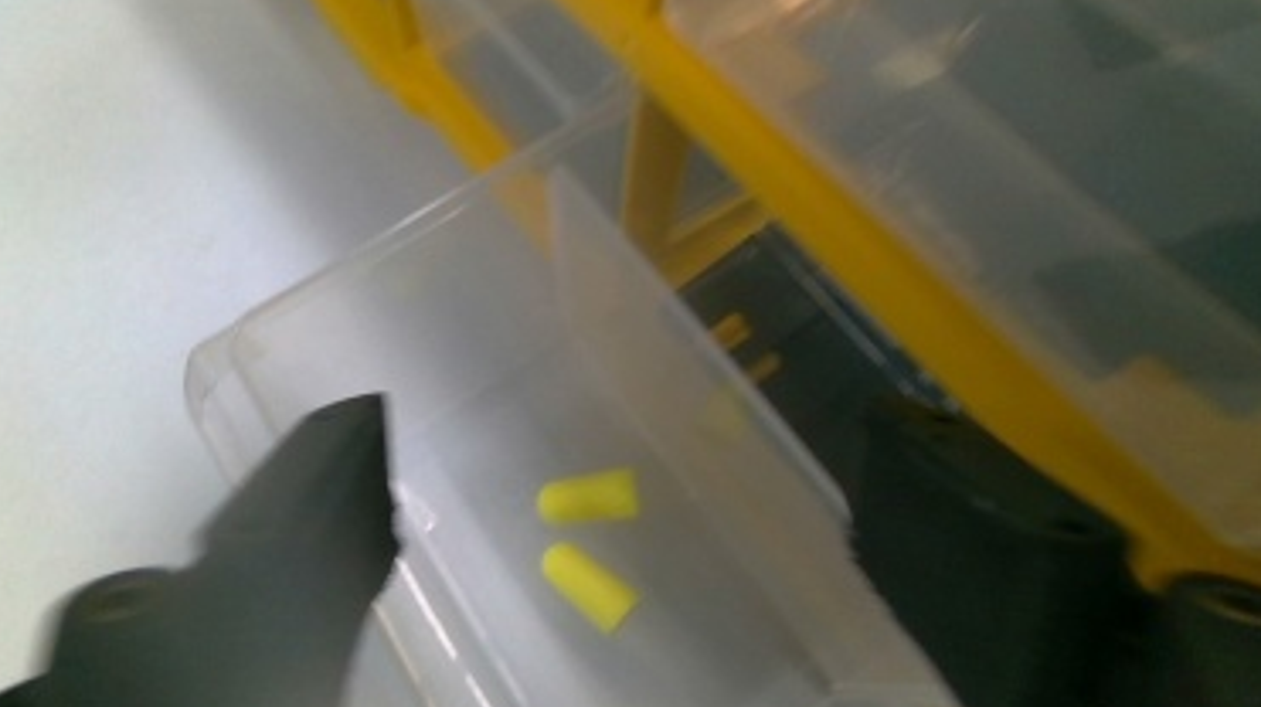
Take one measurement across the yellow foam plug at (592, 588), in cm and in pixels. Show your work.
True size ≈ 2.4 cm
Edges: (548, 549), (624, 617)
Apparent size = √((624 − 548)² + (617 − 549)²) = 102 px
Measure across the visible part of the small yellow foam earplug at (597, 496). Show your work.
True size ≈ 2.5 cm
Edges: (537, 502), (635, 493)
Apparent size = √((635 − 537)² + (502 − 493)²) = 98 px
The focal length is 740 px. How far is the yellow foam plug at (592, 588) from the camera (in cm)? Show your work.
Depth = focal length × true size ÷ apparent size = 740 × 2.4 ÷ 102 = 17.4 cm
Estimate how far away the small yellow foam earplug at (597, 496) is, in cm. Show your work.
Depth = focal length × true size ÷ apparent size = 740 × 2.5 ÷ 98 = 18.9 cm
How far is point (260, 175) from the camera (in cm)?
26.4
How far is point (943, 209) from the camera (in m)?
0.10
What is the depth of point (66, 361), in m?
0.24
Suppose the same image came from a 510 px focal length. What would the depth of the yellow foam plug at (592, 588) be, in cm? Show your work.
Depth = focal length × true size ÷ apparent size = 510 × 2.4 ÷ 102 = 12.0 cm
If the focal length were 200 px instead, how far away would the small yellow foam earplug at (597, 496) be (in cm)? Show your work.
Depth = focal length × true size ÷ apparent size = 200 × 2.5 ÷ 98 = 5.1 cm
